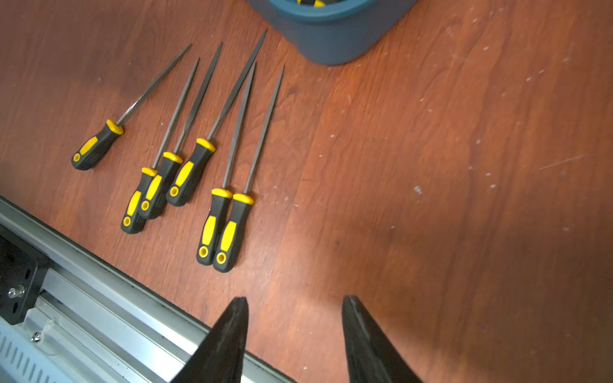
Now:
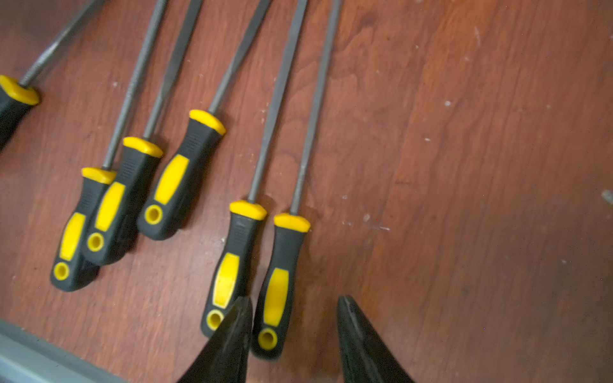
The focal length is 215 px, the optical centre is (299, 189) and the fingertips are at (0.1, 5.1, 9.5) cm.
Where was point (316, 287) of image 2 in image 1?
[257, 238]
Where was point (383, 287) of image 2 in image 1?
[293, 239]
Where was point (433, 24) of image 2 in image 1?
[326, 93]
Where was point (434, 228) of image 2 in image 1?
[322, 205]
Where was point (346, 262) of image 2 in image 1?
[274, 224]
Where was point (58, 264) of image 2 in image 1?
[125, 217]
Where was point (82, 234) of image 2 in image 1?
[139, 201]
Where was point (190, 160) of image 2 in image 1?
[194, 164]
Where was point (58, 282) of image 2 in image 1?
[124, 227]
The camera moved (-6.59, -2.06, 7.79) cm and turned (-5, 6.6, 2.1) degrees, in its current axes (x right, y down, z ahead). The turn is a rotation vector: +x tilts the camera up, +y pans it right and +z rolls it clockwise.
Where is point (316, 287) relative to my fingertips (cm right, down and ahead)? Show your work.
Match in image 1: (257, 238)
Lens distortion: small
Corrected for the turn = (257, 238) rotated by (5, -6.6, -2.1) degrees = (233, 222)
Disparity in x = 233 - 316 = -83 px
Pixels from centre = 233 - 299 = -66 px
Depth = (focal length * move right - pixels from centre * move ahead) / disparity = (215 * (-6.59) - (-66) * 7.79) / (-83) = (-1416.85 - (-514.14)) / (-83) = -902.71 / (-83) = 10.9 cm
Right of the camera: about 0.8 cm
Down from the camera: about 4.6 cm
From the fingertips = (right, down, depth) - fingertips = (0.8, 4.6, 10.9) - (0.1, 5.1, 9.5) = (0.7, -0.5, 1.4) cm
Between the fingers? maybe
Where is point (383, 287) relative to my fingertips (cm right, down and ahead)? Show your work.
Match in image 1: (293, 239)
Lens distortion: small
Corrected for the turn = (293, 239) rotated by (5, -6.6, -2.1) degrees = (270, 221)
Disparity in x = 270 - 383 = -113 px
Pixels from centre = 270 - 299 = -29 px
Depth = (focal length * move right - pixels from centre * move ahead) / disparity = (215 * (-6.59) - (-29) * 7.79) / (-113) = (-1416.85 - (-225.91)) / (-113) = -1190.94 / (-113) = 10.5 cm
Right of the camera: about 4.1 cm
Down from the camera: about 4.5 cm
From the fingertips = (right, down, depth) - fingertips = (4.1, 4.5, 10.5) - (0.1, 5.1, 9.5) = (4.0, -0.6, 1.0) cm
Between the fingers? maybe
